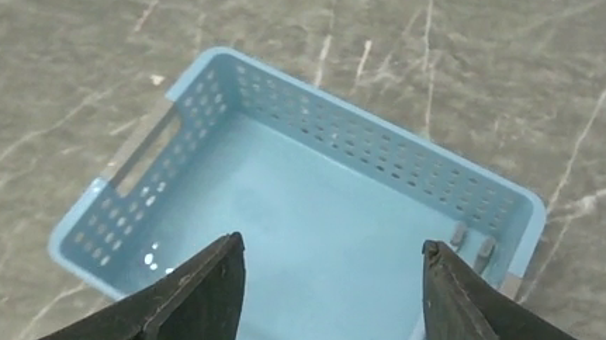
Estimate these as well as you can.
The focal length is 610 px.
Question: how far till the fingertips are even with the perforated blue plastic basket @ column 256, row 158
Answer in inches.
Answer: about 11 in

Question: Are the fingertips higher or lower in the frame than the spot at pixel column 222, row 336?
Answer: higher

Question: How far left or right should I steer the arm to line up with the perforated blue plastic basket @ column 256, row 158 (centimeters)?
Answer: 8 cm left

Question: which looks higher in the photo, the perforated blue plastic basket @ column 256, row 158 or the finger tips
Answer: the perforated blue plastic basket @ column 256, row 158

